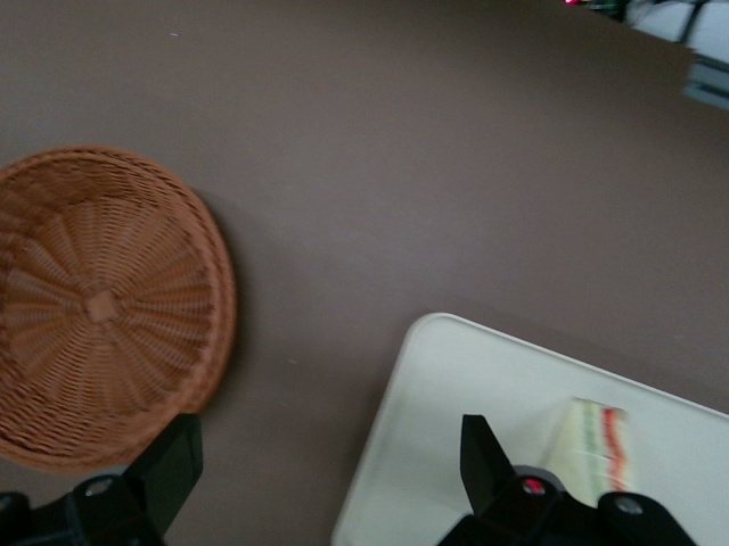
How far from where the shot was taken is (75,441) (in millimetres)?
401

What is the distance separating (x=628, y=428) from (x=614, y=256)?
0.520 ft

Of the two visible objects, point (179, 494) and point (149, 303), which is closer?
point (179, 494)

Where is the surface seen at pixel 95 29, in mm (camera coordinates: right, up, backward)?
(-287, 264, -463)

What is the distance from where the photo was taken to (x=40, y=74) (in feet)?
1.520

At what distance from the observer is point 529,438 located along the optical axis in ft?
1.356

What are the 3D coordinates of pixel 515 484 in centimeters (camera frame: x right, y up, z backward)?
(3.5, -4.9, -10.5)

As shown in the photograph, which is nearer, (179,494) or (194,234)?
(179,494)

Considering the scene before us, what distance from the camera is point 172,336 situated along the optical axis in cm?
42.5

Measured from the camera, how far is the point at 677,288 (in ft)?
1.368

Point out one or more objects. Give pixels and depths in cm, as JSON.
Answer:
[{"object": "sandwich", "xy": [592, 445], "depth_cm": 37.1}, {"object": "basket", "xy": [103, 302], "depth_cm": 43.3}]

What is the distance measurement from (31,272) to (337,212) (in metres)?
0.315

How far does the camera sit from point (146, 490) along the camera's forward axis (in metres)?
0.112

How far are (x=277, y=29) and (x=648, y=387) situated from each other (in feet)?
1.653

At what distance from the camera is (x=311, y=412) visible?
43.0cm

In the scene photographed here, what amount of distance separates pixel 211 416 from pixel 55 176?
0.273 m

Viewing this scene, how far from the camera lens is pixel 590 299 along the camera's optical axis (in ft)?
1.382

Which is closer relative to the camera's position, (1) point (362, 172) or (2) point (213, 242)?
(2) point (213, 242)
